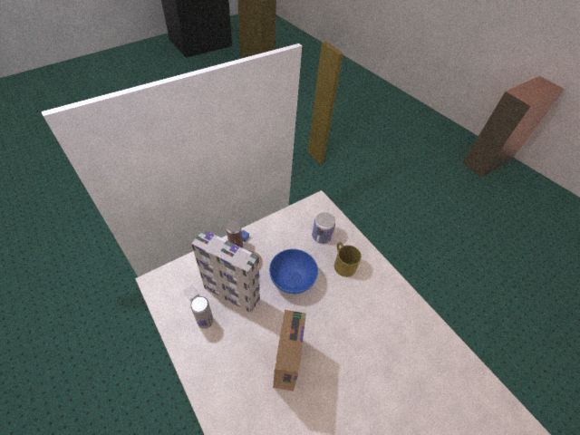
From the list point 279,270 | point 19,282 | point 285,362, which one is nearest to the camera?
point 285,362

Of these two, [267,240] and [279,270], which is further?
[267,240]

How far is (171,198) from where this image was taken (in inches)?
55.20

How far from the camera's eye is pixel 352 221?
2.387 metres

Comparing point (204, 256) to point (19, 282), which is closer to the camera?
point (204, 256)

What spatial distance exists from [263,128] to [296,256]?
1.785ft

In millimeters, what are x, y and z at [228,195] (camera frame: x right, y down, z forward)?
(-278, -101, 1592)

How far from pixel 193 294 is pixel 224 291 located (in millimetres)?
119

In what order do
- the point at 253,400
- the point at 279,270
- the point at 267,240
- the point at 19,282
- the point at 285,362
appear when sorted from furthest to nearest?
the point at 19,282, the point at 267,240, the point at 279,270, the point at 253,400, the point at 285,362

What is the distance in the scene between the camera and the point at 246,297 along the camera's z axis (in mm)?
1094

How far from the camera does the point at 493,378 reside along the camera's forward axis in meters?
1.088

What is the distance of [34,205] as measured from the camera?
2318mm

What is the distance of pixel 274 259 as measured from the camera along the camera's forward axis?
123.1 cm

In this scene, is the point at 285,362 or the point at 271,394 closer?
the point at 285,362

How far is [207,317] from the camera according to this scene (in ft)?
3.539

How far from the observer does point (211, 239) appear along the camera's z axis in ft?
3.316

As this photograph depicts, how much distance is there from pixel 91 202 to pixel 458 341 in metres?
2.303

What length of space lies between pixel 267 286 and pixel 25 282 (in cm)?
160.6

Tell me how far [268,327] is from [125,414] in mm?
995

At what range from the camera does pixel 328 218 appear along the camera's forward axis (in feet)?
4.288

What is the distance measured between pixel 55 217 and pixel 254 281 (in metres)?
1.877

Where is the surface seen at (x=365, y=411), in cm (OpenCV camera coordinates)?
(21.8, 56.1, 101.0)

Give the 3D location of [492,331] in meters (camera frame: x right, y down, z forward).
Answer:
(1.135, 0.637, 1.961)
